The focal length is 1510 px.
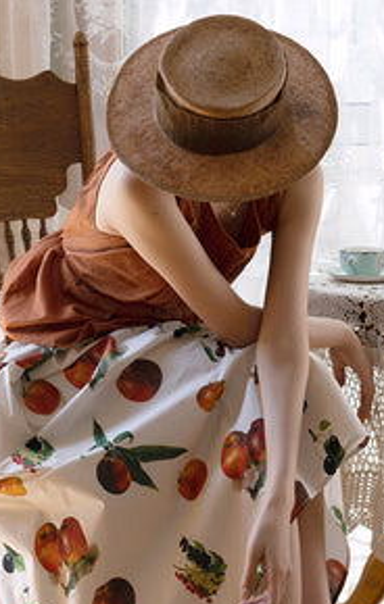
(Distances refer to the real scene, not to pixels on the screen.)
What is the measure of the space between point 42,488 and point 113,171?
1.46 ft

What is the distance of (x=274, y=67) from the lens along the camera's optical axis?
6.42 feet

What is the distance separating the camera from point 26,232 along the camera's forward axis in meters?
2.72

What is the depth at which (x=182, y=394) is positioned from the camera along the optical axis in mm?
2042

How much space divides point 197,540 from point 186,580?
6 cm

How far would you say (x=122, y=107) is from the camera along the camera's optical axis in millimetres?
2033

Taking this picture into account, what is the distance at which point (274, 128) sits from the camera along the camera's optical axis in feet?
6.47

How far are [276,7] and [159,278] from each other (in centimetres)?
88

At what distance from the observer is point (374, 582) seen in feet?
8.82

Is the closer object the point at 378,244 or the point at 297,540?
the point at 297,540

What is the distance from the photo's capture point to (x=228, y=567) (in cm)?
202

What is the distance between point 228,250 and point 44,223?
701 mm

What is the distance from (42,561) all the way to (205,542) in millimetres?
229

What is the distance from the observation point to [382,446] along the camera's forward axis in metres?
2.43

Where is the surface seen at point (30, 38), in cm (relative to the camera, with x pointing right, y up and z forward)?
(-30, 49, 277)

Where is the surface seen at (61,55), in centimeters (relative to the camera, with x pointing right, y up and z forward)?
(-25, 47, 284)

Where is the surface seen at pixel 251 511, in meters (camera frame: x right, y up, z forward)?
(0.08, -0.27, 2.00)

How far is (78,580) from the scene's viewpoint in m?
2.04

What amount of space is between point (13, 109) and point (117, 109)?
2.25 ft

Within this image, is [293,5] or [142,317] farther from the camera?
[293,5]

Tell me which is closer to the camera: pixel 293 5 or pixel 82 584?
pixel 82 584
